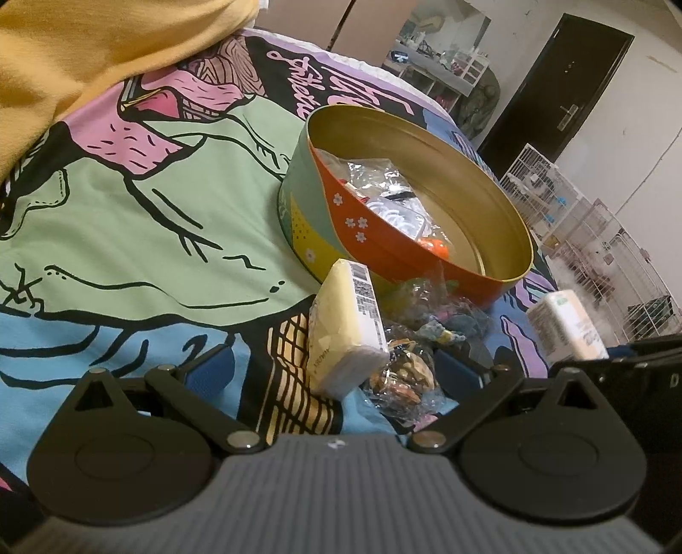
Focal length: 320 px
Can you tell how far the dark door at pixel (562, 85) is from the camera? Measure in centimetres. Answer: 172.2 cm
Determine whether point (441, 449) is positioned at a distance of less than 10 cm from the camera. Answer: yep
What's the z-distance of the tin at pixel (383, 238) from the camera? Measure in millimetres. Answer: 207 mm
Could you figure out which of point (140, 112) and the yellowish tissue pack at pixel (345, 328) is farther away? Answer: point (140, 112)
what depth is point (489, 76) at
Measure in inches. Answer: 86.2 in
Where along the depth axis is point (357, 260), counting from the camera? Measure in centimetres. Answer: 22.7 cm
